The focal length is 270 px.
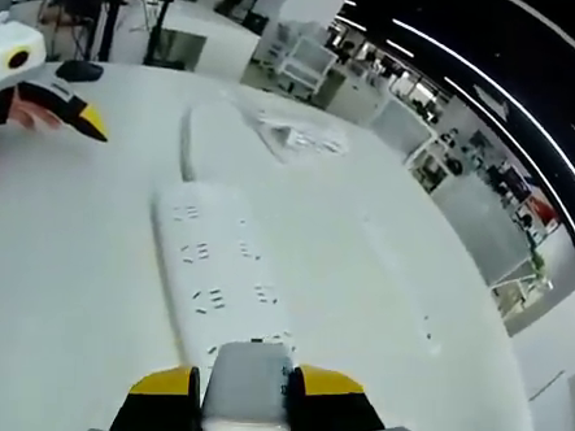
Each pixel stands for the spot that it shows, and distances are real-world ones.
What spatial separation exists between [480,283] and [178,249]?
91.1 centimetres

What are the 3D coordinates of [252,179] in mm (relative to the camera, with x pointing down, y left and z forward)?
(-52, 50, 395)

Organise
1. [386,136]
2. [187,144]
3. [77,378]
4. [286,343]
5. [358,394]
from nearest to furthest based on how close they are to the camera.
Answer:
[358,394]
[77,378]
[286,343]
[187,144]
[386,136]

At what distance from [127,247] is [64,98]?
202 millimetres

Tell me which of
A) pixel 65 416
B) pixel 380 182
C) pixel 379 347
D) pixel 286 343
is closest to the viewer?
pixel 65 416

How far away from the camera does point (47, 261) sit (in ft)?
0.55

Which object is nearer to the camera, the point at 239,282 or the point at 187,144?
the point at 239,282

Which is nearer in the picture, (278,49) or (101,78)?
(101,78)

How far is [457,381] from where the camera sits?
34.0cm

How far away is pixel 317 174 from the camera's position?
518 millimetres

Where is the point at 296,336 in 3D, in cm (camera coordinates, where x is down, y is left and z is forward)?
(11.8, -1.1, 25.1)

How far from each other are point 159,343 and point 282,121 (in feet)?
1.48

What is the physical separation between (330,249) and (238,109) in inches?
14.55

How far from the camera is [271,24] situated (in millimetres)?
3574

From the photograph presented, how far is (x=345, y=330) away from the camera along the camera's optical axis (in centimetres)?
29.0

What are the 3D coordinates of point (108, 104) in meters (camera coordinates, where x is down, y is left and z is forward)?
(-0.198, 0.285, 0.361)

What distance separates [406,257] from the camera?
49.7 cm

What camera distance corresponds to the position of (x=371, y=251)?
436 mm

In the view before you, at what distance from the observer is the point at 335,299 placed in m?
0.32

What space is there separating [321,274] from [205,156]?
0.753 feet

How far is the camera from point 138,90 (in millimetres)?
436

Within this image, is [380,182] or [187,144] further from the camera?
[380,182]

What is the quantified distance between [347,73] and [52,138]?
3372 millimetres
